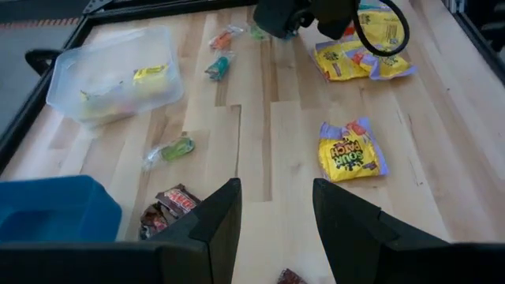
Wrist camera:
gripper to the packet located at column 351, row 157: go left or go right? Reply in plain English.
To center on the packet located at column 351, row 157, the arm must translate right.

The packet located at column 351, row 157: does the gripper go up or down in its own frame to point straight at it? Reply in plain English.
For pointing at the packet located at column 351, row 157, the required vertical shift in the gripper frame is down.

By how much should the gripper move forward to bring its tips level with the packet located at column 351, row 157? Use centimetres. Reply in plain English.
Counting only the direction the gripper points, the packet located at column 351, row 157 is ahead of the jaw tips by 17.8cm.

